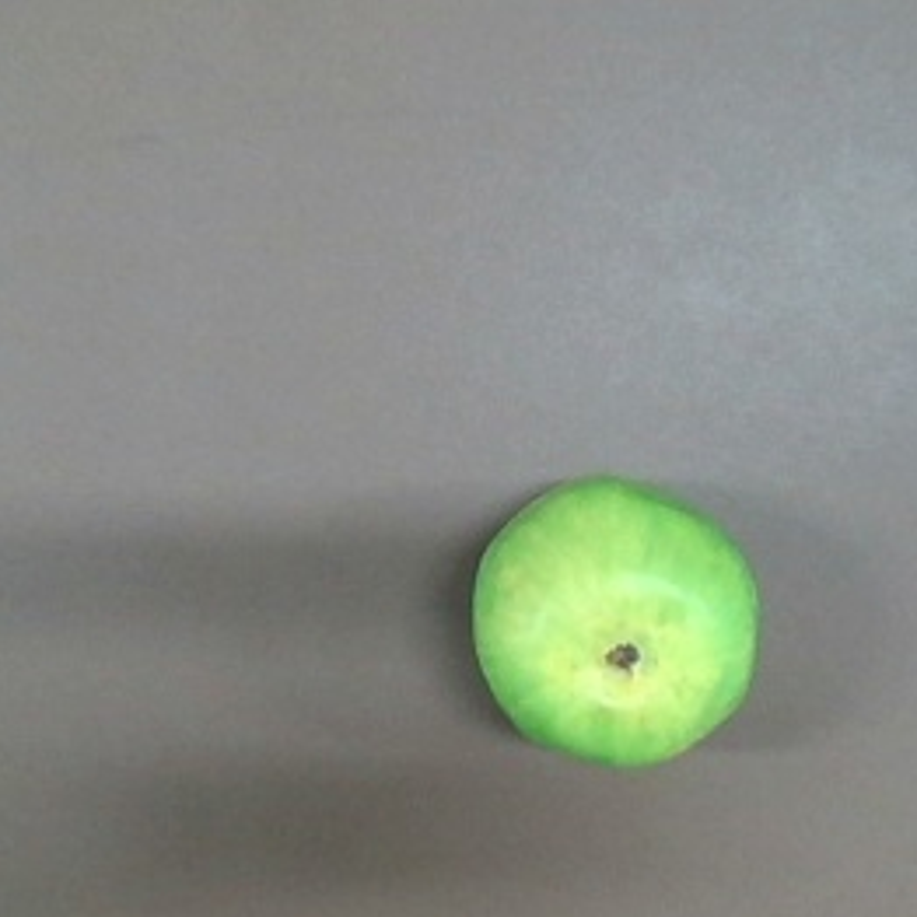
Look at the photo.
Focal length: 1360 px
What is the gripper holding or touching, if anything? Nothing that can be seen.
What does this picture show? A round green fruit that looks like an apple sits alone on a plain grey surface, with soft shadows around it.
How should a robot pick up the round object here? Grip it gently around opposite sides so it doesn't bruise or roll away.
In the real world, how wide is the green apple @ 617,624? Roughly 7.5 cm.
